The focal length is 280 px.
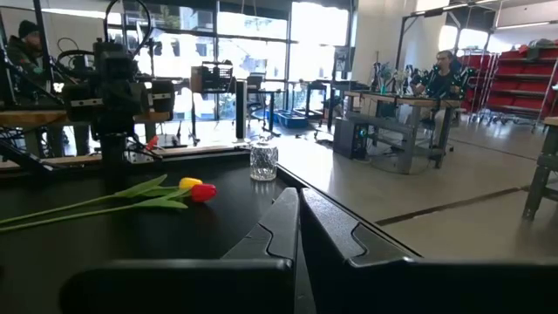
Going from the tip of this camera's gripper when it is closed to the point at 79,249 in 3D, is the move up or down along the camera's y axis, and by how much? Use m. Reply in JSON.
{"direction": "down", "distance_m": 0.114}

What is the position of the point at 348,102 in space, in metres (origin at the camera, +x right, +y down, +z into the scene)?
(1.031, -0.753, 4.136)

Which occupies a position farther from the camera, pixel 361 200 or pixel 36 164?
pixel 361 200

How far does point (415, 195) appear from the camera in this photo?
2688 millimetres

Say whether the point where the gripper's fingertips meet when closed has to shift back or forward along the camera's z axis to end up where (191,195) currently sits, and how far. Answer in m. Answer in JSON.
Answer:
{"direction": "forward", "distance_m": 0.434}

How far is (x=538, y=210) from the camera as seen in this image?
243.7 cm

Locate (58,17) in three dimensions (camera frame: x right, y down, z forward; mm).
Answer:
(-2788, -1748, 3582)

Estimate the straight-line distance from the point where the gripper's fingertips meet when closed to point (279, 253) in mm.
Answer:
50

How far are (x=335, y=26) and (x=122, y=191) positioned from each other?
17.912 feet

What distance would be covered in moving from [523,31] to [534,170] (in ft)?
11.193

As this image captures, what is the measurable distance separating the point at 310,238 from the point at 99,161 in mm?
773

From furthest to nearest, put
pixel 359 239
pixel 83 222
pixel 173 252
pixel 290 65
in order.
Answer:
pixel 290 65 > pixel 83 222 > pixel 173 252 > pixel 359 239

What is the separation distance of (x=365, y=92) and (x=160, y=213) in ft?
12.148

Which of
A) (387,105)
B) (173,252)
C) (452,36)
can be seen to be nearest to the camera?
(173,252)

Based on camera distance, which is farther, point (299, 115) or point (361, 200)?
point (299, 115)

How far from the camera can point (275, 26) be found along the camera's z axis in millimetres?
4996

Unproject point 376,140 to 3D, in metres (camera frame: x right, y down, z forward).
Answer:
(1.327, -0.180, 3.815)

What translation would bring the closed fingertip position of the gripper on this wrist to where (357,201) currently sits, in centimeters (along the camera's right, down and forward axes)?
(70.8, 40.8, 242.9)

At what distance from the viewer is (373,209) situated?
2395 mm

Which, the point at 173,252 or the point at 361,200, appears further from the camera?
the point at 361,200

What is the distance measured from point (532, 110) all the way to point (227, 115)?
5.623 m

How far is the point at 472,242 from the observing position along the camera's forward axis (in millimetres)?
1962

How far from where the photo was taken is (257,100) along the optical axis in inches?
192.08

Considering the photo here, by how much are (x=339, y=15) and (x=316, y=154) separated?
2915mm

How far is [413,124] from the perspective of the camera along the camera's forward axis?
3.182m

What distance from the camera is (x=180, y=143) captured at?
7.807ft

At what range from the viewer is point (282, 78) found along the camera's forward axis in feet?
16.904
